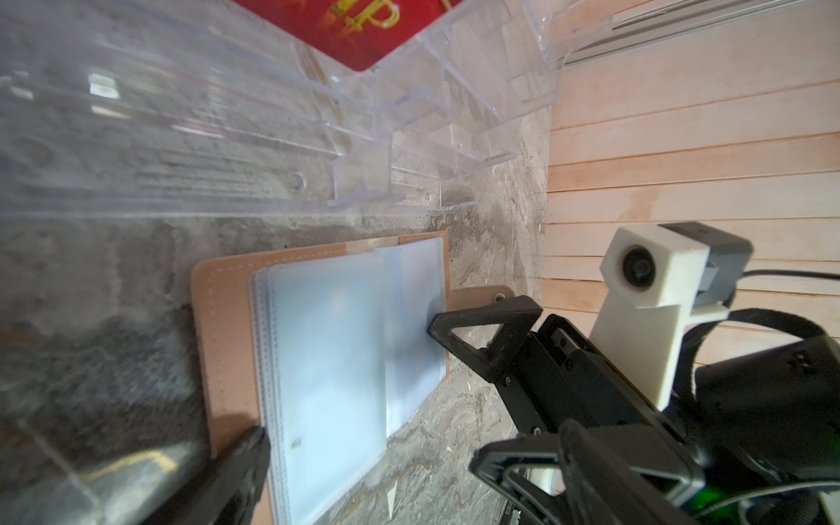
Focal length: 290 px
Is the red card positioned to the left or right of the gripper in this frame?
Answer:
left
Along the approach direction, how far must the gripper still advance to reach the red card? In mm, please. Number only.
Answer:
37
